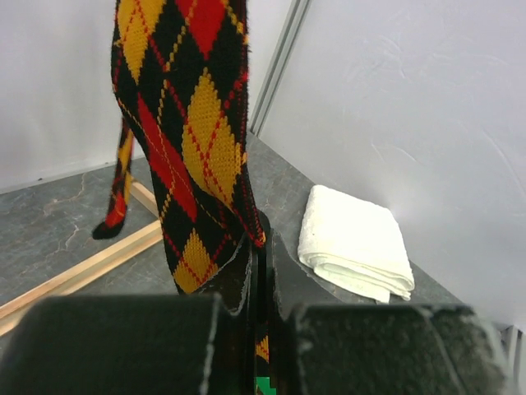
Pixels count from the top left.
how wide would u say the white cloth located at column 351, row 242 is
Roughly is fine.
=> Roughly 8 in.
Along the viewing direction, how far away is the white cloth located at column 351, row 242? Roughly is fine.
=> 23 in or so.
